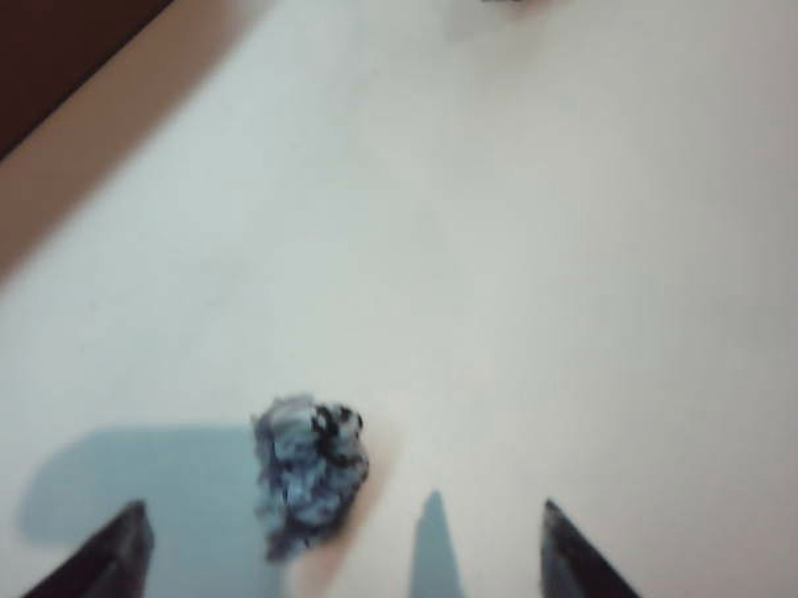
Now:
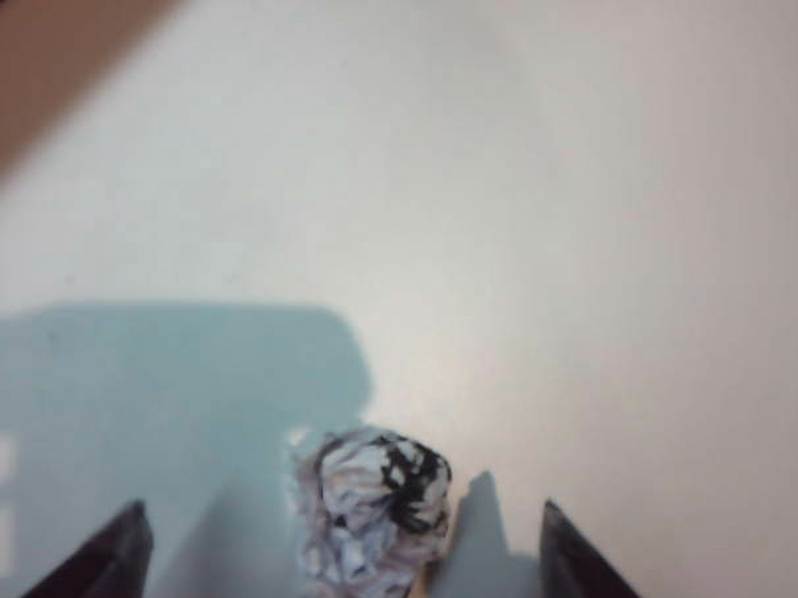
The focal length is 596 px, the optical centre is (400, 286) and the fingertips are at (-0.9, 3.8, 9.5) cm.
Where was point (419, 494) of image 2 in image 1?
[336, 432]
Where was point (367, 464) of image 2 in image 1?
[302, 417]
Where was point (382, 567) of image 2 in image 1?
[316, 495]
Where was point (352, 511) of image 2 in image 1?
[294, 455]
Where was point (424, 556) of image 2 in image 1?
[347, 488]
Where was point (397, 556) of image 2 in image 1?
[326, 487]
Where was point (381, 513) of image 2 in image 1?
[314, 455]
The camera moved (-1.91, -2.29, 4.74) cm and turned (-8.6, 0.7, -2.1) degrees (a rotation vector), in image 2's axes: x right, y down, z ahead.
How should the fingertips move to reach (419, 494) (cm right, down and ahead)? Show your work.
Same point in image 1: (336, 432)
Lens distortion: small
Corrected for the turn = (336, 432) rotated by (8.6, -0.7, 2.1) degrees = (327, 338)
Shift in y = 338 − 494 = -156 px
Pixels from centre = 338 − 286 = 52 px
Depth = (focal length × move down − pixels from centre × move ahead) / shift = (596 × (-2.29) − 52 × 4.74) / (-156) = (-1364.84 − 246.48) / (-156) = -1611.32 / (-156) = 10.3 cm
Right of the camera = (x − centre x) × depth / focal length = (419 − 400) × 10.3 / 596 = 0.3 cm
Down from the camera = (y − centre y) × depth / focal length = (494 − 286) × 10.3 / 596 = 3.6 cm
Offset = (right, down, depth) − fingertips = (0.3, 3.6, 10.3) − (-0.9, 3.8, 9.5) = (1.2, -0.2, 0.8) cm
Is that point where the fingertips would close? maybe
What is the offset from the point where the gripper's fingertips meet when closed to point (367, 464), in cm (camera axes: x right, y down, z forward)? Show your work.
Same point in image 1: (302, 417)
Lens distortion: small
Corrected for the turn = (302, 417) rotated by (8.6, -0.7, 2.1) degrees = (294, 322)
Shift in y = 322 − 464 = -142 px
Pixels from centre = 322 − 286 = 36 px
Depth = (focal length × move down − pixels from centre × move ahead) / shift = (596 × (-2.29) − 36 × 4.74) / (-142) = (-1364.84 − 170.64) / (-142) = -1535.48 / (-142) = 10.8 cm
Right of the camera = (x − centre x) × depth / focal length = (367 − 400) × 10.8 / 596 = -0.6 cm
Down from the camera = (y − centre y) × depth / focal length = (464 − 286) × 10.8 / 596 = 3.2 cm
Offset = (right, down, depth) − fingertips = (-0.6, 3.2, 10.8) − (-0.9, 3.8, 9.5) = (0.3, -0.6, 1.3) cm
Is that point where the fingertips would close? maybe
